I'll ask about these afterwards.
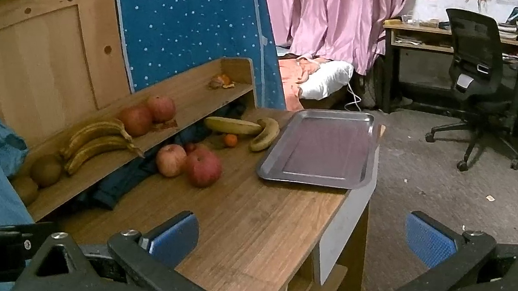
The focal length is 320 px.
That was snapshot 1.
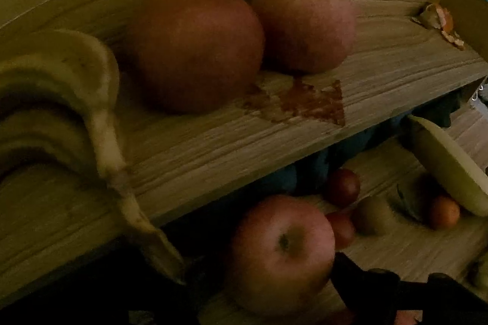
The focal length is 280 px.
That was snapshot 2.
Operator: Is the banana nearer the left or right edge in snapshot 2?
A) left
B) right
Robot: B) right
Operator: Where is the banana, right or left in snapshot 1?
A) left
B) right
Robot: A) left
